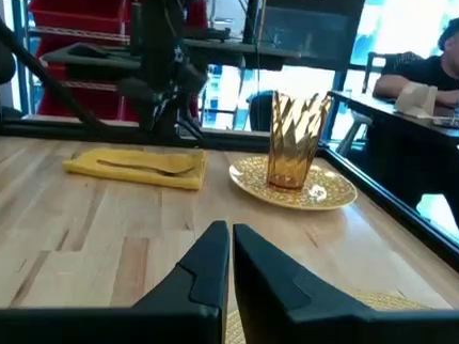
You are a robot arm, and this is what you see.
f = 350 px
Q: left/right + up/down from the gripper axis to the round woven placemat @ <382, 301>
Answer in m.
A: Shift 0.18 metres to the right and 0.19 metres down.
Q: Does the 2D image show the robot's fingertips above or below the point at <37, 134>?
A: In the 2D image, the robot's fingertips are below the point at <37, 134>.
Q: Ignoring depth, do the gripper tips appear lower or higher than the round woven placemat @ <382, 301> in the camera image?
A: In the camera image, the gripper tips appear higher than the round woven placemat @ <382, 301>.
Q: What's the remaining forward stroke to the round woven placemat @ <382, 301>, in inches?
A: 8 inches ahead.
